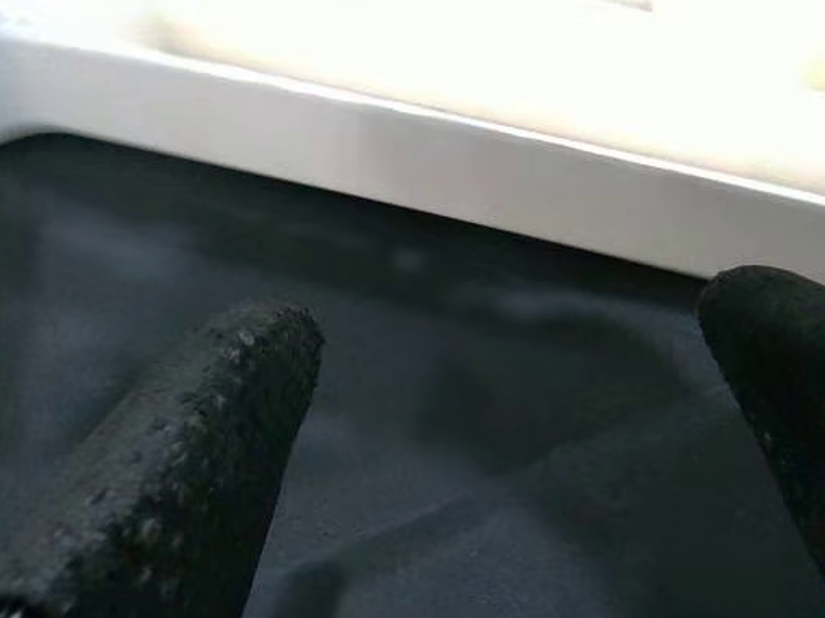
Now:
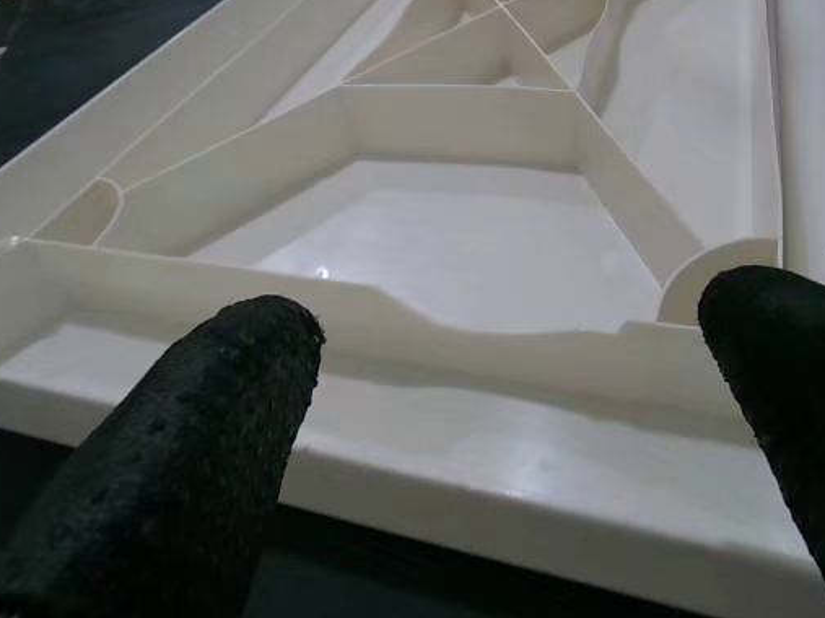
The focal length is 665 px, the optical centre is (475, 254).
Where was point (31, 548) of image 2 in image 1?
on the gripper
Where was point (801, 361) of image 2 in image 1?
on the gripper
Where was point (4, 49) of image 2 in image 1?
out of view
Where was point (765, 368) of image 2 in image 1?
on the gripper
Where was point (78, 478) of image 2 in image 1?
on the gripper
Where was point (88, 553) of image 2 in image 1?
on the gripper
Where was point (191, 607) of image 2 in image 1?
on the gripper
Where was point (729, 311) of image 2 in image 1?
on the gripper
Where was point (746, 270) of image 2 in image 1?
on the gripper
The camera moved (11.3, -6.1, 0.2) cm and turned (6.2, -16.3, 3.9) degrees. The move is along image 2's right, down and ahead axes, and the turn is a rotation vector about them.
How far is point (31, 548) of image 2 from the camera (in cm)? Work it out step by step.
Same point in image 1: it moves with the camera, so can't triangulate
Estimated depth ≈ 5.4 cm
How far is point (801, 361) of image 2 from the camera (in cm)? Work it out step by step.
Same point in image 1: it moves with the camera, so can't triangulate
Estimated depth ≈ 7.8 cm
